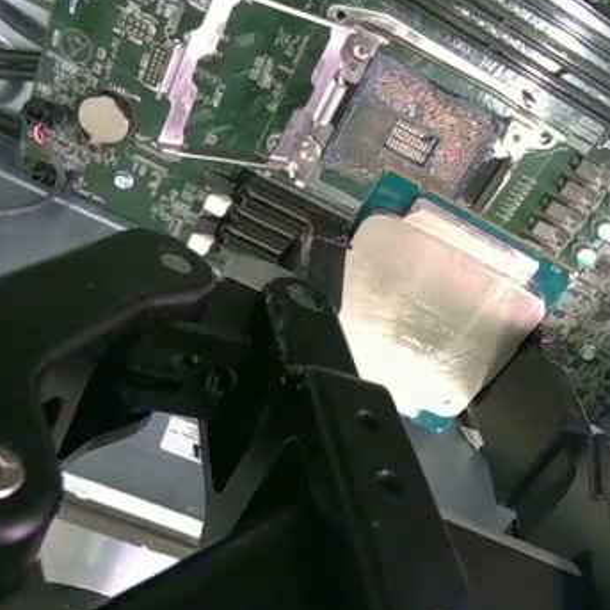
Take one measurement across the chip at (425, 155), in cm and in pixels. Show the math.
True size ≈ 5.7 cm
Edges: (347, 111), (468, 179)
Size in the image = √((468 − 347)² + (179 − 111)²) = 139 px
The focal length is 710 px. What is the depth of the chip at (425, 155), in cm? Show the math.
Distance = focal length × true size / size in the image = 710 × 5.7 / 139 = 29.1 cm
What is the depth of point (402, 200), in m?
0.133
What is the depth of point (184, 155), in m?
0.294
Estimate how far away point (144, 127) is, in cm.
28.9
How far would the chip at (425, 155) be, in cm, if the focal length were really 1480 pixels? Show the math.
Distance = focal length × true size / size in the image = 1480 × 5.7 / 139 = 60.7 cm
